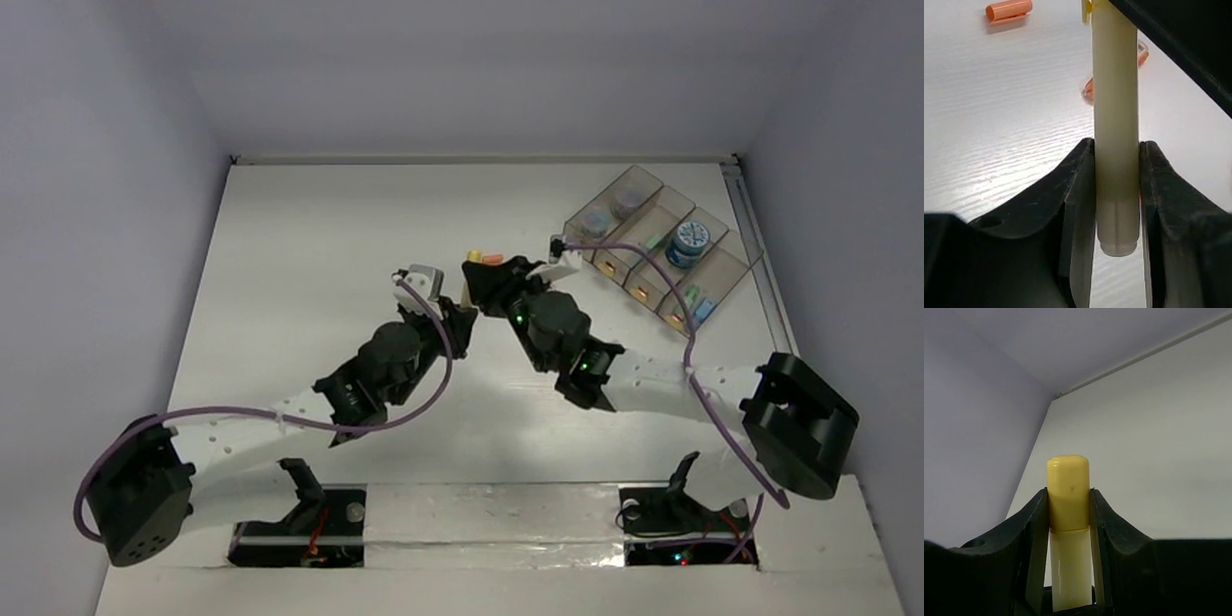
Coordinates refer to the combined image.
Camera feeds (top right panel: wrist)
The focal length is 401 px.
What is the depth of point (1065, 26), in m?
0.395
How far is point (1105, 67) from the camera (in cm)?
12.2
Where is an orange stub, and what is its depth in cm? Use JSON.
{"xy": [1008, 8], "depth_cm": 35.7}
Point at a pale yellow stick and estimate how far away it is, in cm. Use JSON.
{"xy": [1114, 78], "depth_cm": 12.1}
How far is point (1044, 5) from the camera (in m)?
0.398
